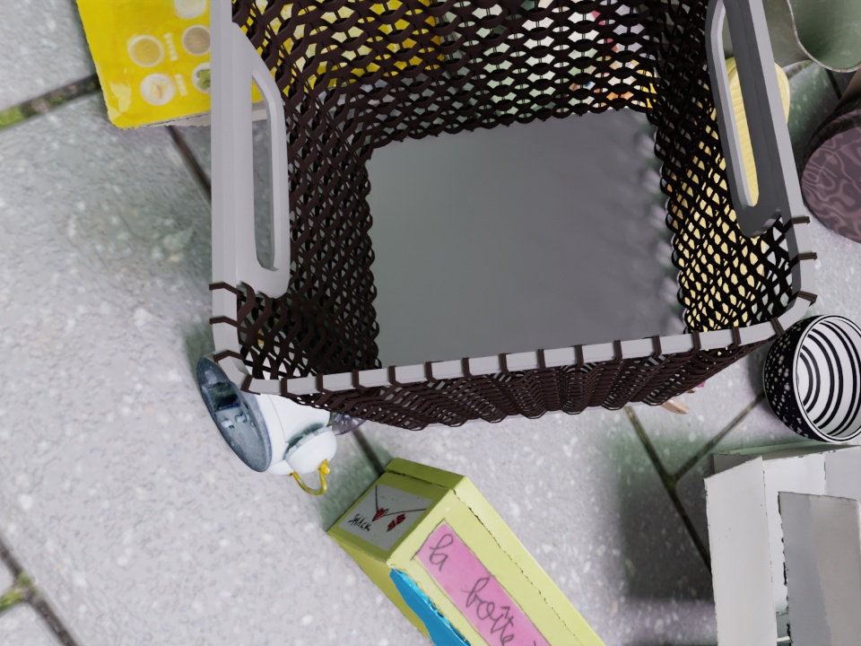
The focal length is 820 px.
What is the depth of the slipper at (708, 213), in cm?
73.4
